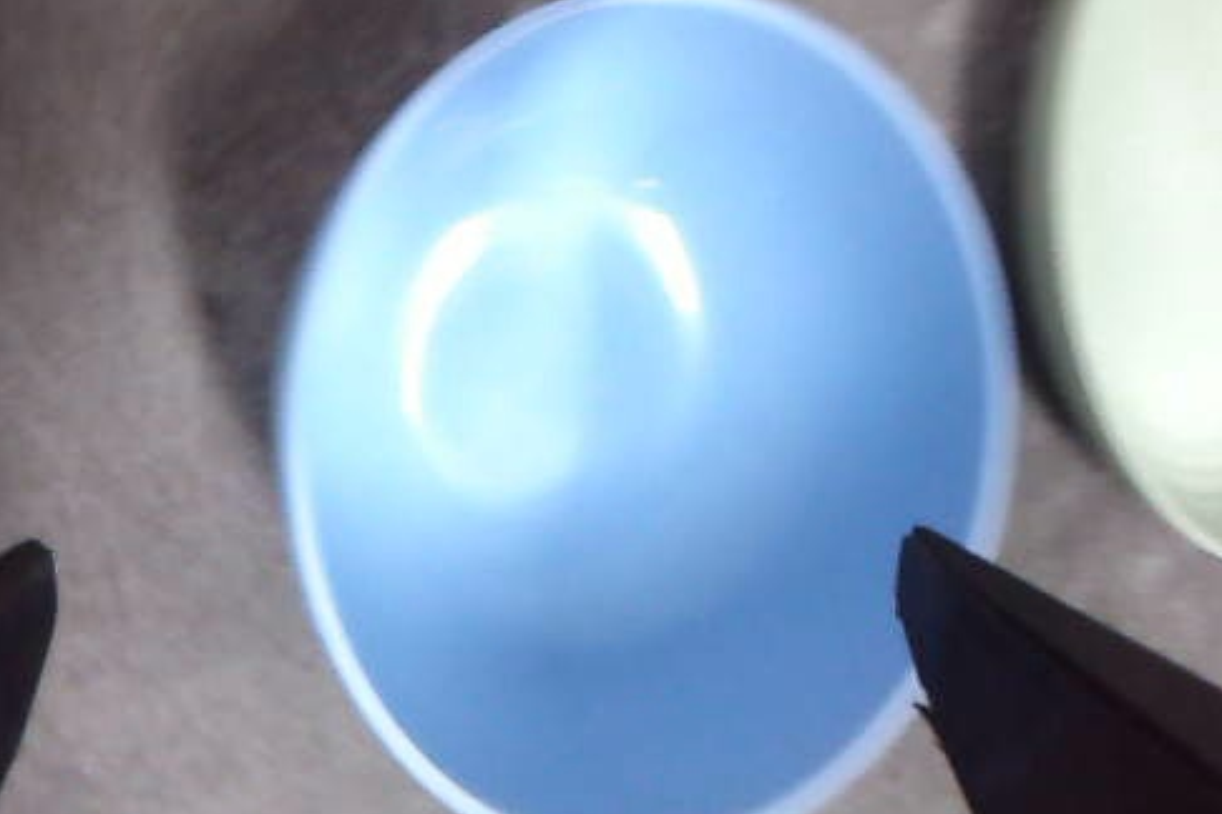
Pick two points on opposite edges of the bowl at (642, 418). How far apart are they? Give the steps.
Real size: about 14.2 cm
Edges: (445, 803), (839, 36)
Size in the image = sqrt((839 - 445)^2 + (803 - 36)^2) = 862 px
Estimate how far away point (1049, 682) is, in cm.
9.3
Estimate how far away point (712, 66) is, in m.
0.205
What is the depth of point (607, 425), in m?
0.232
